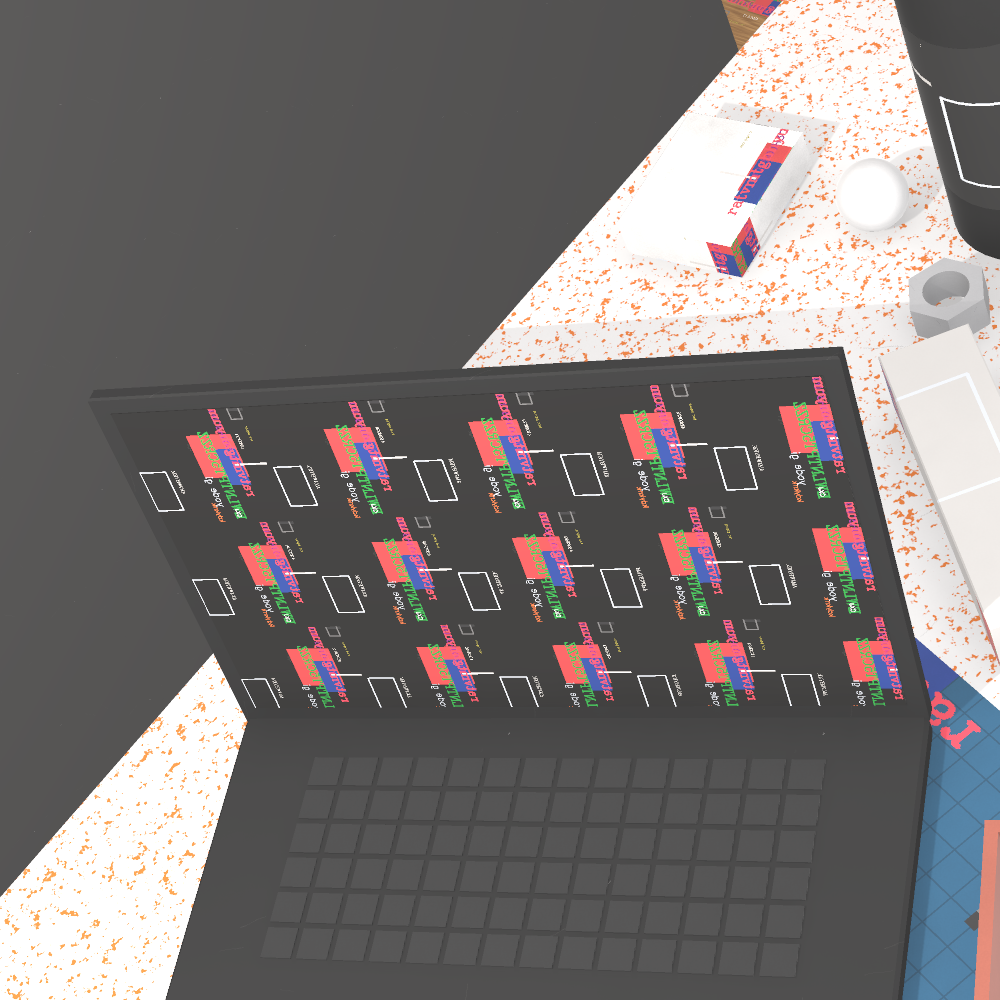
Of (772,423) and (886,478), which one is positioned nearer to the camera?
(772,423)

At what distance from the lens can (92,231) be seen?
54.84 inches

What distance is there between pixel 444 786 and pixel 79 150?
0.411 m

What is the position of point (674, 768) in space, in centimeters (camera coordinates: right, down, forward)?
(8.3, 12.7, 118.9)

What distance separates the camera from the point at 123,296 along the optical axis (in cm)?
142.7

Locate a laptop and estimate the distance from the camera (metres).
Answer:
(545, 680), 1.212 metres

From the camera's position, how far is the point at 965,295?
1324 mm

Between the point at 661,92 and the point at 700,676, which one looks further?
the point at 661,92

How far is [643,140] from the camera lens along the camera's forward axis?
173.2cm

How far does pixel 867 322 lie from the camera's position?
1337mm

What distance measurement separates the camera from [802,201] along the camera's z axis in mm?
1407

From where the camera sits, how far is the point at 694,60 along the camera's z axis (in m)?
1.742

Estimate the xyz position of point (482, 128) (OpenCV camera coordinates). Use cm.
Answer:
(-1.1, -23.7, 160.3)

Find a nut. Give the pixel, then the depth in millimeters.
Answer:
(945,286), 1323 millimeters

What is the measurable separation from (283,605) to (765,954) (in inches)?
11.44

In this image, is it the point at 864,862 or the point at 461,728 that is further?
the point at 461,728

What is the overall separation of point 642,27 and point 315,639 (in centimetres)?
62.3

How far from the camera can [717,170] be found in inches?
55.29

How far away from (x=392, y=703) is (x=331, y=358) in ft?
1.239
